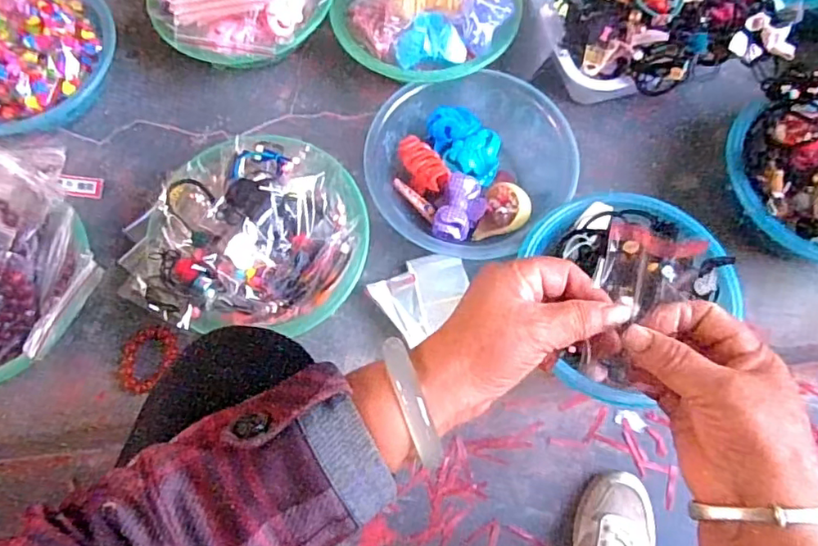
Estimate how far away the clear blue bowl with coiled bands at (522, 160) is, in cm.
68.6
